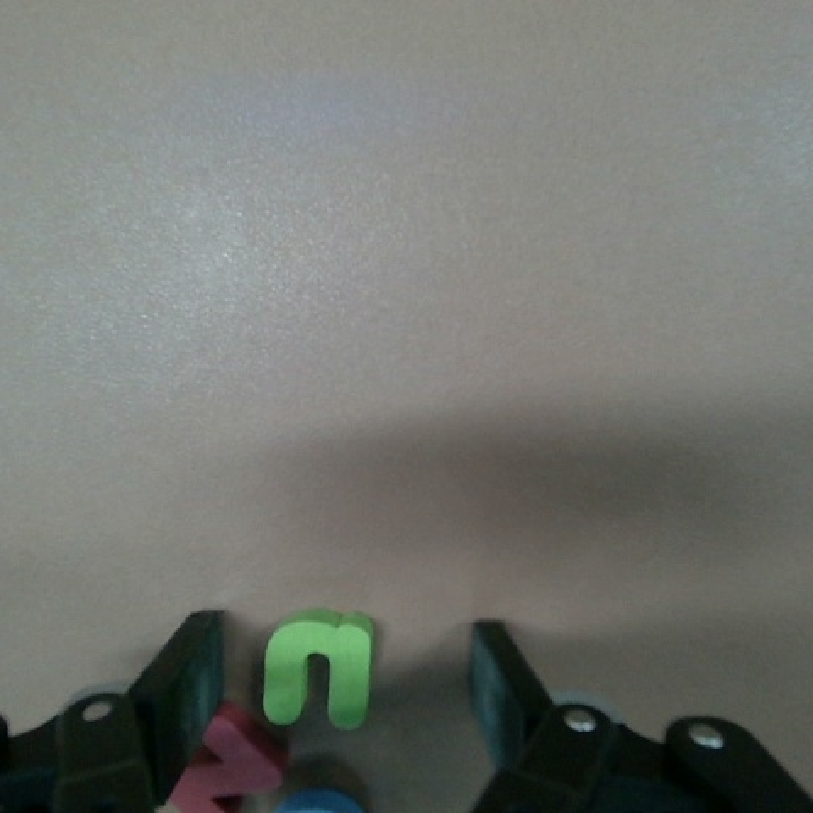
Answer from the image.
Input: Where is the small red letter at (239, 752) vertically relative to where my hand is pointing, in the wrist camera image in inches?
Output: Down 0.6 inches
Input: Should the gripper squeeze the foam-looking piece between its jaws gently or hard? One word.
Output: Gently
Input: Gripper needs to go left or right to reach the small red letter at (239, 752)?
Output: Left
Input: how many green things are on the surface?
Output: Just one
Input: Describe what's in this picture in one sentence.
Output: Two black gripper fingers are over a plain greyish surface, with a green n-shaped letter between them and a red letter-like piece and part of a blue object at the bottom edge.
